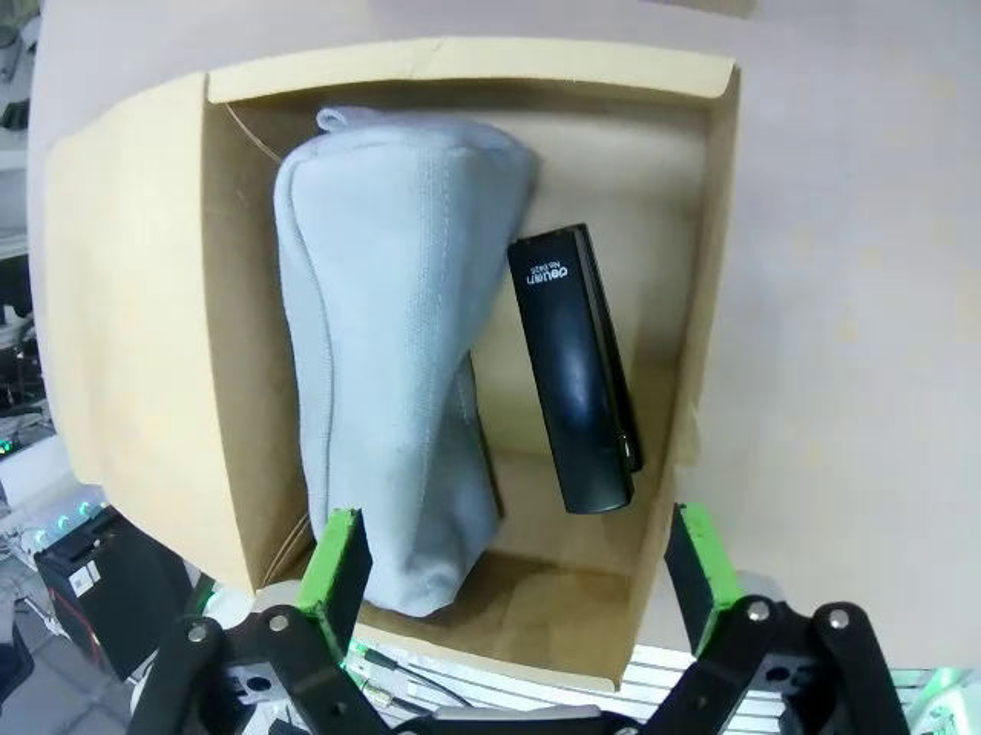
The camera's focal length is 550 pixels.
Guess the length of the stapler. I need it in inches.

Roughly 4.8 in.

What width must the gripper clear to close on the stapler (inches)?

Roughly 1.5 in.

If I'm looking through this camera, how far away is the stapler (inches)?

Roughly 8.8 in.

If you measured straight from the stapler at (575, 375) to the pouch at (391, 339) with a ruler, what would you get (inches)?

Roughly 3.2 in.

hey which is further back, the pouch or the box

The pouch.

